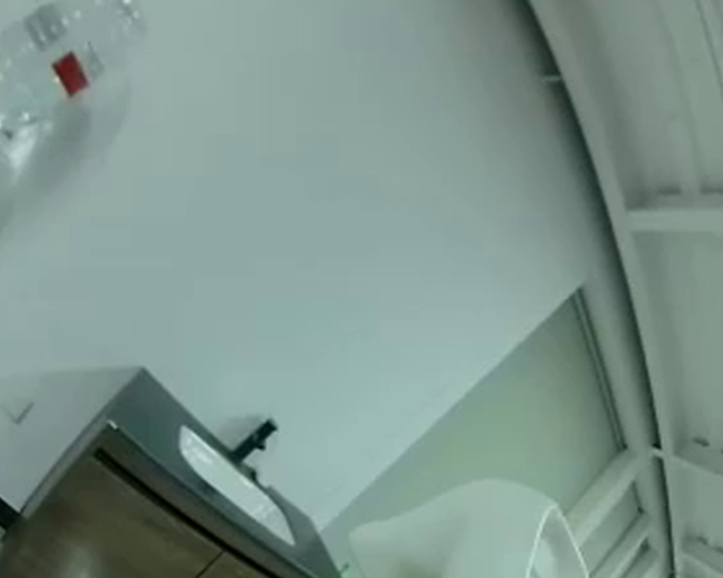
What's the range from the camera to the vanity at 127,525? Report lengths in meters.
0.69 m

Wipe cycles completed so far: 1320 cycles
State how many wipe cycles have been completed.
1320 cycles

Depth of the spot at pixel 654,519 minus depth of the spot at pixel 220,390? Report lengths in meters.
1.18 m

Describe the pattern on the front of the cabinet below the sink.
It has a brown wood-grain look.

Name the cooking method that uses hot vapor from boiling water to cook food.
Steaming

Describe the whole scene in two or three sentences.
The tilted view shows a plain pale wall with a sink cabinet and a black faucet at the lower left. A clear plastic object with a red patch is at the upper left, and a rounded white object is at the bottom. White beams and panels run down the right side.

